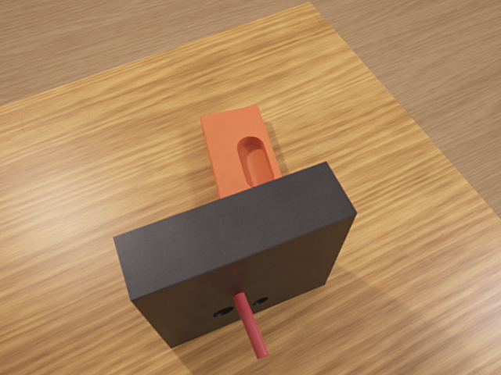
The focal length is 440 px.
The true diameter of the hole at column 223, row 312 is 1.4 centimeters.
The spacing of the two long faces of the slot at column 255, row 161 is 2.2 centimeters.
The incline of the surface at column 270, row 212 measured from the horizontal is 0 degrees.
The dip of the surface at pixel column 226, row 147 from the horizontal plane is 0 degrees.
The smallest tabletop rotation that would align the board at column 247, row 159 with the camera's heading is 14 degrees.
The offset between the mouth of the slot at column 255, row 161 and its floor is 1.2 centimeters.
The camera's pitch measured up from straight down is 30 degrees.
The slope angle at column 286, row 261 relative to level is 90 degrees.
